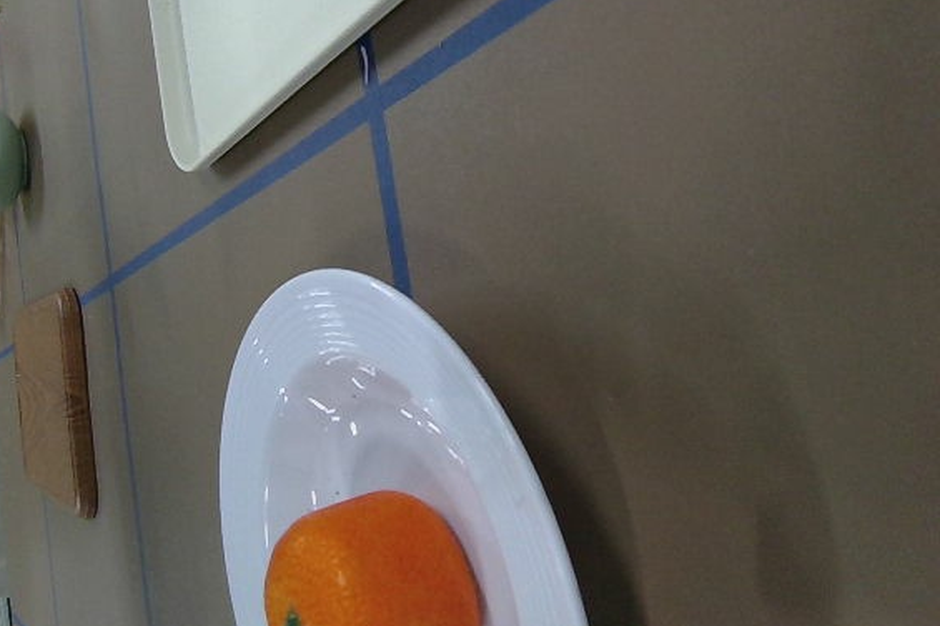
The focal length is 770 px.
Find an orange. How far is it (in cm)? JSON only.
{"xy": [371, 586], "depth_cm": 22.5}
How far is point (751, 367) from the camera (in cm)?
17.5
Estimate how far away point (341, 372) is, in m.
0.28
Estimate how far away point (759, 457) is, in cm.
17.5
